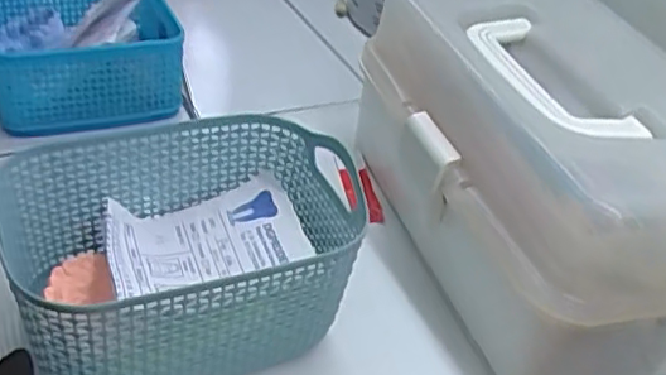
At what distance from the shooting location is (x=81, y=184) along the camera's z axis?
15.37 inches

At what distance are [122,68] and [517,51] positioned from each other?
0.256 m

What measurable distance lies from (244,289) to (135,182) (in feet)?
0.386

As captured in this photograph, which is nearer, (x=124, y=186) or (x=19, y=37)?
(x=124, y=186)

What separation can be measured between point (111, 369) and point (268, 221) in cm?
12.3

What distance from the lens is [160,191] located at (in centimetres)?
42.2

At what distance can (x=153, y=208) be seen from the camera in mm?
426

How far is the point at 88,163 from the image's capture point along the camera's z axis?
385 millimetres

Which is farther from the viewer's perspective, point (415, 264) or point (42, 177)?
point (415, 264)

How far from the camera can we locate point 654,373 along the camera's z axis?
0.411 metres

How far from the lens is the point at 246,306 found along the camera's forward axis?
336 mm

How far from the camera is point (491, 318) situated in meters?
0.407

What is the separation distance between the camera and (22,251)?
15.24 inches

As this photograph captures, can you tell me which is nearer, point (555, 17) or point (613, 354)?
point (613, 354)

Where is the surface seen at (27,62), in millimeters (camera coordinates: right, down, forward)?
(-200, -81, 492)

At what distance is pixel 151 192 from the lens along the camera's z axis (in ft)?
1.372

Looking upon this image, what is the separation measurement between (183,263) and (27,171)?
0.091 meters

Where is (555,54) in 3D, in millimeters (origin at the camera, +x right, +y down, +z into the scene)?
(135, -80, 472)

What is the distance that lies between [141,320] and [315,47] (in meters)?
0.769

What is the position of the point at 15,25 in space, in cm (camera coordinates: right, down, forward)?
(-24.0, -12.2, 57.2)

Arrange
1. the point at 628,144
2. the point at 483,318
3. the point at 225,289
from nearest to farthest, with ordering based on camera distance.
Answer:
the point at 225,289 < the point at 628,144 < the point at 483,318

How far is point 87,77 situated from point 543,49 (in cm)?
29.0

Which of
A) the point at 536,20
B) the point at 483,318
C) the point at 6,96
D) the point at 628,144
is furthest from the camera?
the point at 6,96
